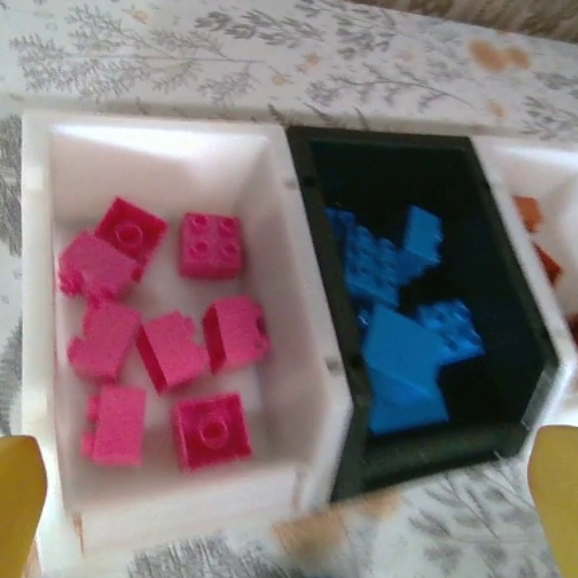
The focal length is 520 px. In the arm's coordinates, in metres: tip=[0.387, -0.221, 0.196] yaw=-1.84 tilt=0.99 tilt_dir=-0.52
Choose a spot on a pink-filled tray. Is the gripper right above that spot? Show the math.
Pink-filled tray: at (166, 158)
Spot straight below the gripper: (167, 505)
Offset right in the picture ≈ -0.017 m
Offset up in the picture ≈ 0.152 m
Picture right, in the arm's axes = (cos(yaw), sin(yaw)) = (cos(-1.84), sin(-1.84)) = (-0.266, -0.964)
Picture up, in the arm's axes = (-sin(yaw), cos(yaw)) = (0.964, -0.266)
Move = offset right * picture right + offset up * picture up = -0.017 * (-0.266, -0.964) + 0.152 * (0.964, -0.266) = (0.151, -0.024) m
Goal = tip + move = (0.387, -0.221) + (0.151, -0.024) = (0.538, -0.245) m
Distance to move = sqrt(0.151^2 + (-0.024)^2) = 0.153 m
Lined up (within 0.02 m)? 0.153 >= 0.02, so no
